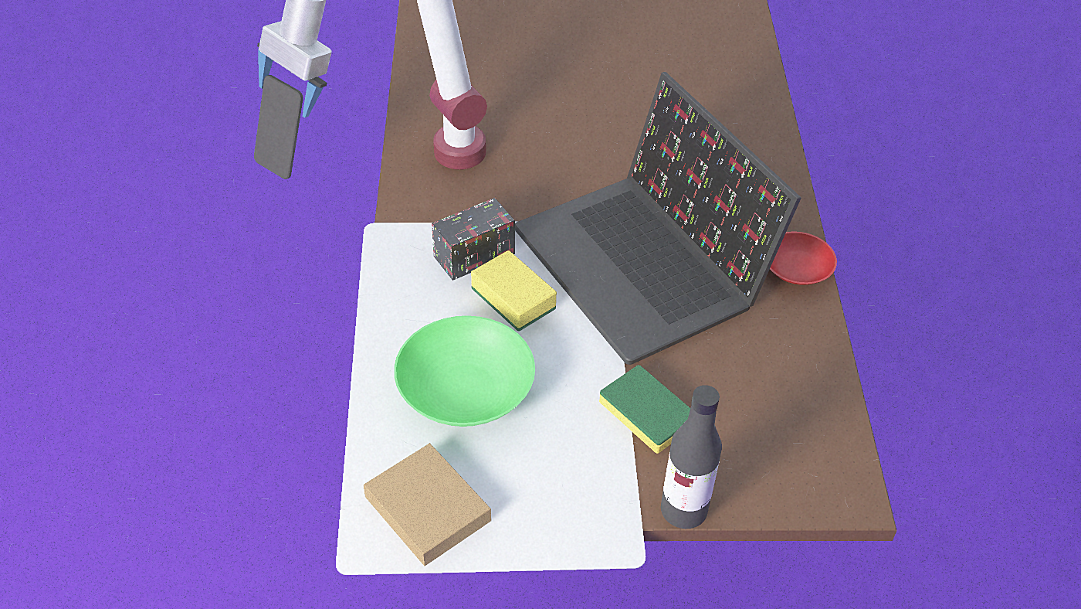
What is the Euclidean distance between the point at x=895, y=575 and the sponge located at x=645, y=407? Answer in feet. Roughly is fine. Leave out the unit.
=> 3
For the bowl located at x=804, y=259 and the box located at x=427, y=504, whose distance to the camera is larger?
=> bowl
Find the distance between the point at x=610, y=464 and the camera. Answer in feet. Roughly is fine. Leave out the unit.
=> 5
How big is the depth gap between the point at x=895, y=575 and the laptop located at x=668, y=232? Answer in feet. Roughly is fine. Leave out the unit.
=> 2
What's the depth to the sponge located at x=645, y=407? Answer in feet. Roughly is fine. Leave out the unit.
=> 5
